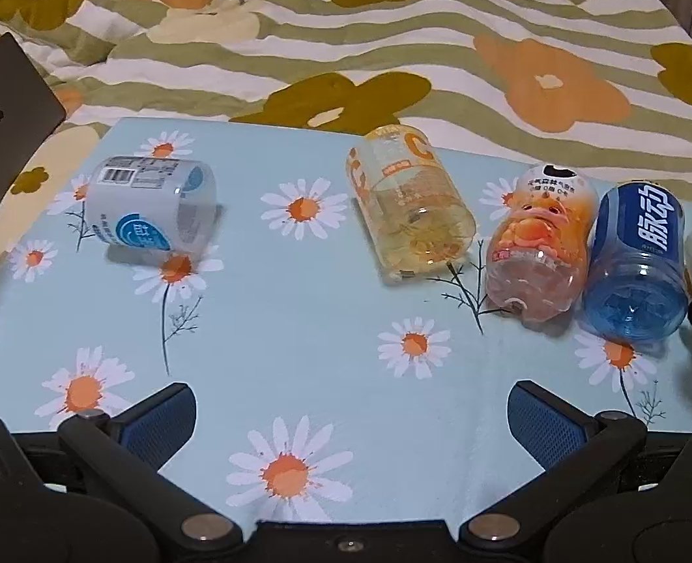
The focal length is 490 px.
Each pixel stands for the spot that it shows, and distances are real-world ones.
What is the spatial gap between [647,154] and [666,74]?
326mm

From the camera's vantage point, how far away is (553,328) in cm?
27.1

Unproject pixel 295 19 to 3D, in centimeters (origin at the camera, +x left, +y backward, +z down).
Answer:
(10.6, -89.6, -54.0)

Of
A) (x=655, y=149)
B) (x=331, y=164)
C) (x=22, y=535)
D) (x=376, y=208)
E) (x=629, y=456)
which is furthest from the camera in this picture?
(x=655, y=149)

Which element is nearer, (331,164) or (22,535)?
(22,535)

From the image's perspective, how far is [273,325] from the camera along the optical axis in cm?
27.9

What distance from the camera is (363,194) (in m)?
0.285

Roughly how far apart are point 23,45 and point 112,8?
0.723ft

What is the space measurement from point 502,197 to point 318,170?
0.448 ft

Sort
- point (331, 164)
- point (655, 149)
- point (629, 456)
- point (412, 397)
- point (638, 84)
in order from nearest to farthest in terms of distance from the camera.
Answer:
point (629, 456) → point (412, 397) → point (331, 164) → point (655, 149) → point (638, 84)

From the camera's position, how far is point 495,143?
614 mm

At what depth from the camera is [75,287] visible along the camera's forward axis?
0.298 metres

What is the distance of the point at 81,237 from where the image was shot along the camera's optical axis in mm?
324

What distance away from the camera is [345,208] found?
0.330 m

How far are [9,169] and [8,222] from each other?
0.351 feet

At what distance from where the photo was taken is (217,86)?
76.4 centimetres

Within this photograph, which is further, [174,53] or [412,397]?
[174,53]

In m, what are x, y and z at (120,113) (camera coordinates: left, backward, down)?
(0.396, -0.748, -0.292)

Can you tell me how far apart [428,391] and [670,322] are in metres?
0.146

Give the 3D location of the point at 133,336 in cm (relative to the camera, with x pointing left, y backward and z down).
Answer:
(13.0, -27.6, 3.4)

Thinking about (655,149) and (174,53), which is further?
(174,53)

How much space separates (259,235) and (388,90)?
460 millimetres

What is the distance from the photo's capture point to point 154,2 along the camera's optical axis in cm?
87.6
